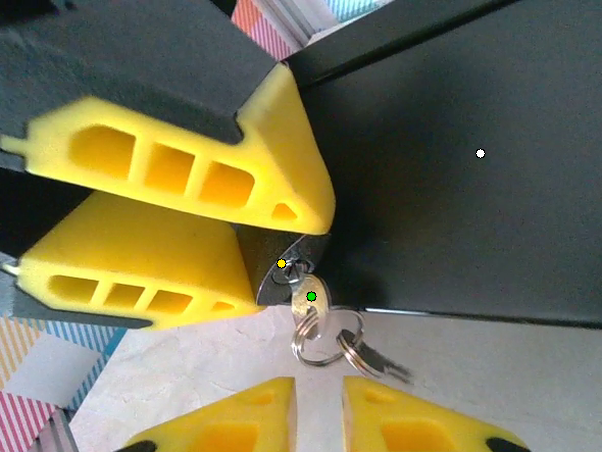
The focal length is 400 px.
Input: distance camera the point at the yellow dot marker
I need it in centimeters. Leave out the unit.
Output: 10.5
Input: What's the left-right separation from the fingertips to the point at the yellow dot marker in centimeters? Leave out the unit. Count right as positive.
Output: -1.0
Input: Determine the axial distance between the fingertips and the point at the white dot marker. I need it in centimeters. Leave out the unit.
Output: 1.5
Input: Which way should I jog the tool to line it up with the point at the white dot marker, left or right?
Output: right
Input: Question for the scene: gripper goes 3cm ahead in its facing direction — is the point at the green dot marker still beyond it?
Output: no
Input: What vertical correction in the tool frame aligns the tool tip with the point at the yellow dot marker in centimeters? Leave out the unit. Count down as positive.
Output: -2.2
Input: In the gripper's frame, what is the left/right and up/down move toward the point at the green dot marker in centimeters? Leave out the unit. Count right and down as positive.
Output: -0.2, -1.5
